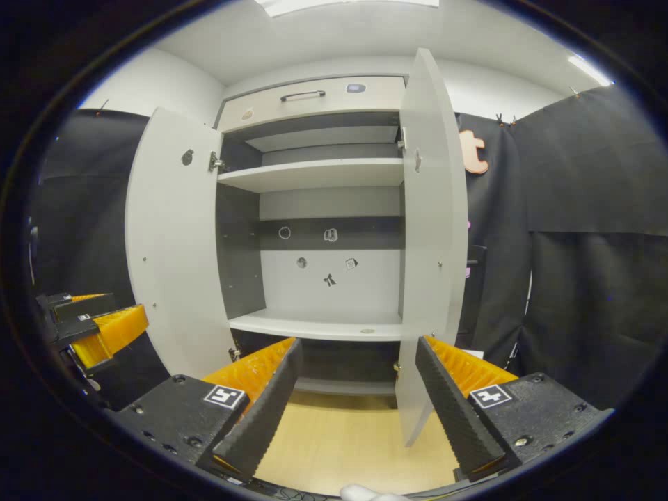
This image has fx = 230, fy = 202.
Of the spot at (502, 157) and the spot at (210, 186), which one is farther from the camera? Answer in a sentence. The spot at (502, 157), it's more distant.
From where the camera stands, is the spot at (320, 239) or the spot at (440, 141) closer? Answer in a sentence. The spot at (440, 141) sits closer.
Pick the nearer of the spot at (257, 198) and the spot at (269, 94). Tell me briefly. The spot at (269, 94), it seems.
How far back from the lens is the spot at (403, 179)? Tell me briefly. Depth: 56.4 centimeters.
